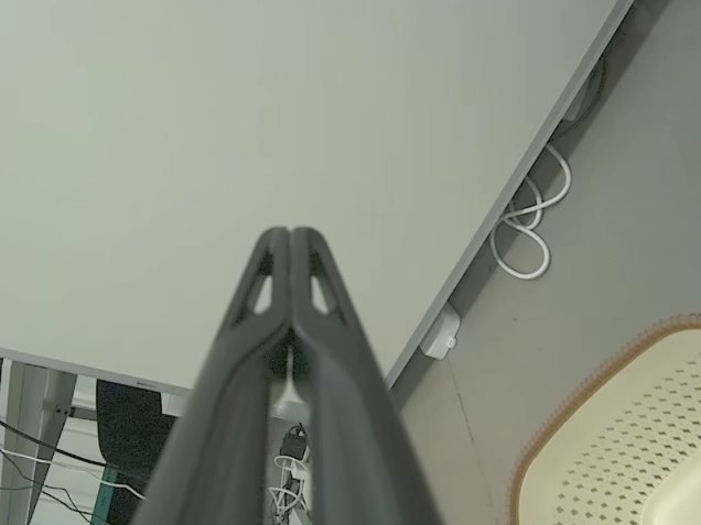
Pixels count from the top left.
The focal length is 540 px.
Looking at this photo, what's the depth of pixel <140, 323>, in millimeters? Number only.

889

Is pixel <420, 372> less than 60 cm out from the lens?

No

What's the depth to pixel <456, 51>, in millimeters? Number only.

690

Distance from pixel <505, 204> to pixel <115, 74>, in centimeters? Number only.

58.9

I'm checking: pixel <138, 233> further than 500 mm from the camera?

Yes

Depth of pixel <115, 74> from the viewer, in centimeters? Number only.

64.5

